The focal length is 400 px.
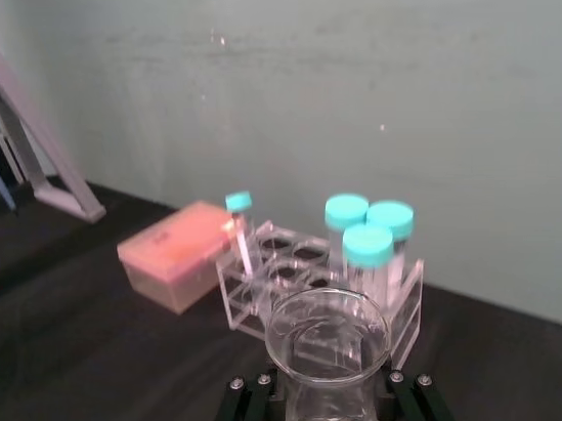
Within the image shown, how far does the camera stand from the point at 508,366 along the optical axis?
1.014ft

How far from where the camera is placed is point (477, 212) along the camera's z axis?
2.078 feet

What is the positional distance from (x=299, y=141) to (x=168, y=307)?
455 millimetres

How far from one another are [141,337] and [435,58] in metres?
0.518

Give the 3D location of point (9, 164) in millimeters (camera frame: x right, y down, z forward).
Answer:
(-1005, -172, 1520)

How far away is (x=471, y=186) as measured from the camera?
61.9 cm

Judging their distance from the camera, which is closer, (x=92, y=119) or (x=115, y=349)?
(x=115, y=349)

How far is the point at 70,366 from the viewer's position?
1.192 feet

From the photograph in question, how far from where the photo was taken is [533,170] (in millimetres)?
555

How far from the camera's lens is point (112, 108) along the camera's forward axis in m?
1.091

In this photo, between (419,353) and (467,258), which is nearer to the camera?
(419,353)

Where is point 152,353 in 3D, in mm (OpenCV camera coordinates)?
(-114, 127, 364)

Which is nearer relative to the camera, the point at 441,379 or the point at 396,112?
the point at 441,379

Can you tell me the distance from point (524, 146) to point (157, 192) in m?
0.931

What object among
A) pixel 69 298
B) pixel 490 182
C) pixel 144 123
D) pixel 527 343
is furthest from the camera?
pixel 144 123

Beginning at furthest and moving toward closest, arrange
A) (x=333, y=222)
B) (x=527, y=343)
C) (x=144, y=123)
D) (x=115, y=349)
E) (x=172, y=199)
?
(x=172, y=199) > (x=144, y=123) > (x=115, y=349) > (x=527, y=343) > (x=333, y=222)

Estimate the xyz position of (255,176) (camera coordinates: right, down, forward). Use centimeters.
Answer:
(-5.6, -7.5, 89.5)

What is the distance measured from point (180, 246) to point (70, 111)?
1034 mm

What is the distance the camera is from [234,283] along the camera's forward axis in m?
0.376

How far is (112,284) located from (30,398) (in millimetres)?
141

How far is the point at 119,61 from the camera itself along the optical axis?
0.981 metres

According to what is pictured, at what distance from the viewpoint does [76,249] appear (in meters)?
0.536

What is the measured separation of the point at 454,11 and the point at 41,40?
111.0 centimetres
